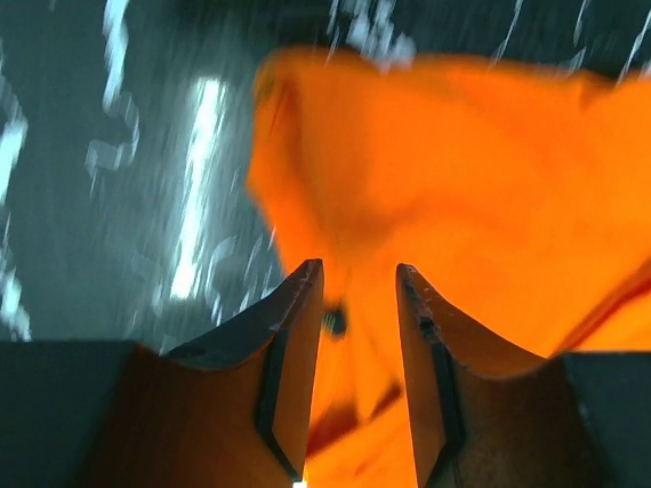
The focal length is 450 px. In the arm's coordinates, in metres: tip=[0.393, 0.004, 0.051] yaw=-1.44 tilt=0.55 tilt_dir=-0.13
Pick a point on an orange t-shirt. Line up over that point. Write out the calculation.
Orange t-shirt: pixel (477, 168)
Going straight down, the gripper lands at: (347, 239)
Gap right in the picture ≈ 0.054 m
Gap up in the picture ≈ 0.027 m
Picture right, in the arm's axes = (cos(yaw), sin(yaw)) = (cos(-1.44), sin(-1.44)) = (0.130, -0.991)
Picture up, in the arm's axes = (-sin(yaw), cos(yaw)) = (0.991, 0.130)
Move = gap right · picture right + gap up · picture up = 0.054 · (0.130, -0.991) + 0.027 · (0.991, 0.130) = (0.034, -0.050) m
New position = tip + move = (0.393, 0.004) + (0.034, -0.050) = (0.427, -0.046) m
Distance to move = √(0.034² + (-0.050)²) = 0.060 m
Lined up already (within 0.02 m)? 0.060 ≥ 0.02, so no
